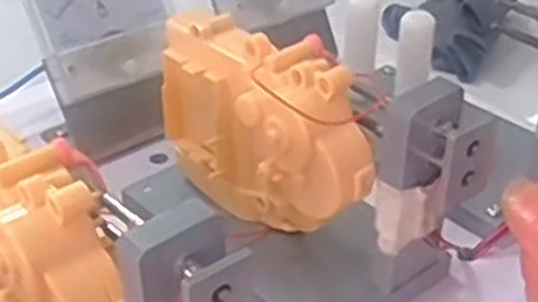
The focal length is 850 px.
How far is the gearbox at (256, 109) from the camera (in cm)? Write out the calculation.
Edge pixels: (262, 33), (263, 225)
True size: about 7.0 cm
Apparent size = sqrt((263 - 262)^2 + (225 - 33)^2) = 192 px
Distance from the camera = focal length * true size / apparent size = 850 * 7.0 / 192 = 31.0 cm
